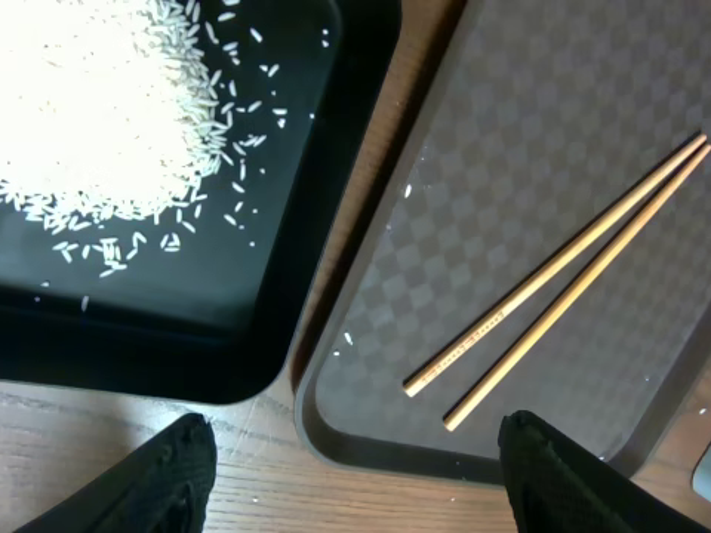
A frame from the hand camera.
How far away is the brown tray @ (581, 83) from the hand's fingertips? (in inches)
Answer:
9.6 in
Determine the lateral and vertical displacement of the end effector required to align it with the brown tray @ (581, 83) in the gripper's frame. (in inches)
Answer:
Right: 4.8 in / up: 1.9 in
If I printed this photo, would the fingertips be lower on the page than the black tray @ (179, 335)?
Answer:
Yes
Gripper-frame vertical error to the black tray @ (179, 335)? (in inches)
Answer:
Down: 2.3 in
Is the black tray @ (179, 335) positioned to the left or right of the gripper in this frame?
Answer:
Left
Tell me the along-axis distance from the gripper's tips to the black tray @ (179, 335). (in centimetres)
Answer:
12.2 cm
